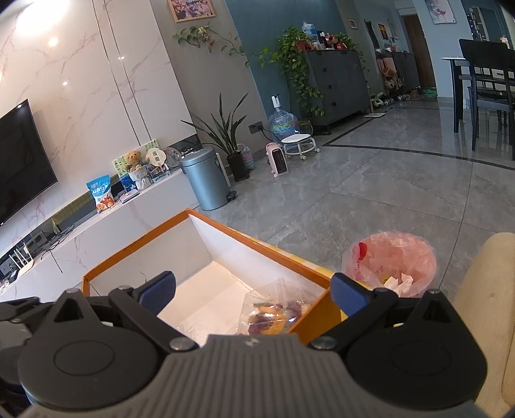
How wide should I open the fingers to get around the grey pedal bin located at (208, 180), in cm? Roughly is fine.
Maybe 25 centimetres.

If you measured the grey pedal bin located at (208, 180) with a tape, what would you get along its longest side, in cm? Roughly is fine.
It comes to about 41 centimetres.

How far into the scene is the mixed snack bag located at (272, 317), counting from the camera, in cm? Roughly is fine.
The camera is 20 centimetres from the mixed snack bag located at (272, 317).

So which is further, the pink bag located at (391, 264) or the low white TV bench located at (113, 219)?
The low white TV bench, it's more distant.

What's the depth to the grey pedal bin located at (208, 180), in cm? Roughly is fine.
Approximately 155 centimetres.

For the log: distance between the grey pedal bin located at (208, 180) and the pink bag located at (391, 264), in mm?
Close to 1241 millimetres.

